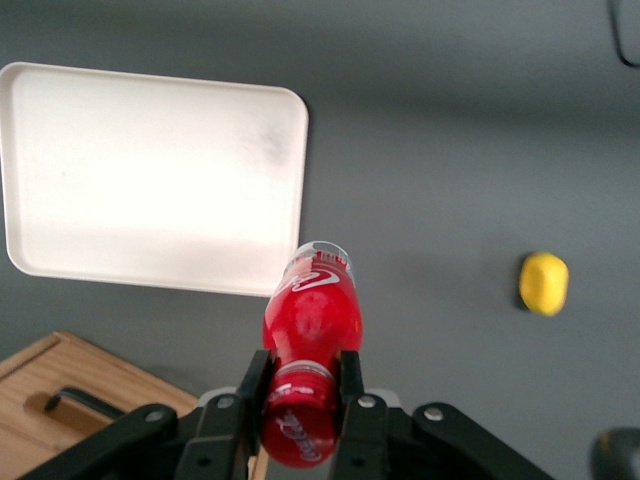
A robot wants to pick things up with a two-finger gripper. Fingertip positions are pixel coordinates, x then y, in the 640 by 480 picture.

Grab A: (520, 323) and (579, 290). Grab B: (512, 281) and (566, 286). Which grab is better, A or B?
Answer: B

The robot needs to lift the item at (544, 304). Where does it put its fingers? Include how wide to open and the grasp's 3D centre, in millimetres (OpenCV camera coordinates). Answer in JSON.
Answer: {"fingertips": [[530, 313], [555, 251]], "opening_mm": 90, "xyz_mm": [292, 57, 513]}

